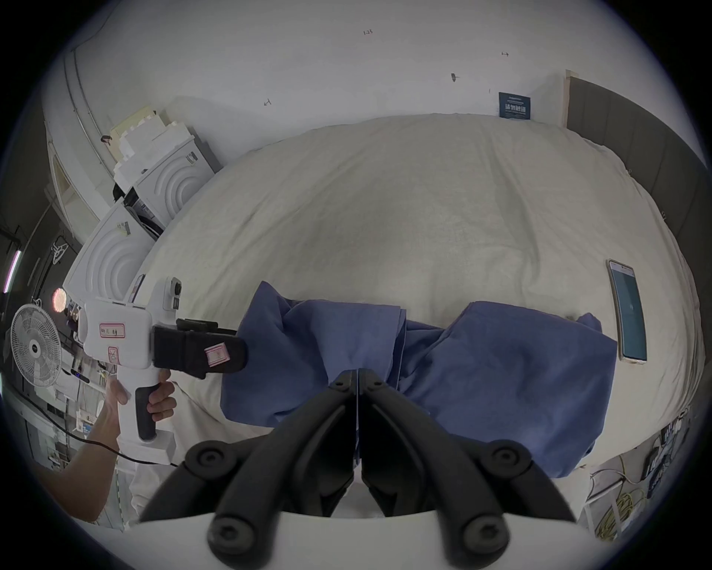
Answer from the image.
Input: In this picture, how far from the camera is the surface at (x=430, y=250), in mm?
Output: 271
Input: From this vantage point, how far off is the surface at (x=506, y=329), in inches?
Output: 6.4
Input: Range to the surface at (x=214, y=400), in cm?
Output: 23.7
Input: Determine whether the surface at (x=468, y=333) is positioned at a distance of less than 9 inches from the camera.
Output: Yes
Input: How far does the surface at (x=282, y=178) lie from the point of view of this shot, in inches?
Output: 21.4
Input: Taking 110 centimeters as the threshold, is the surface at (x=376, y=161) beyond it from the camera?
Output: No
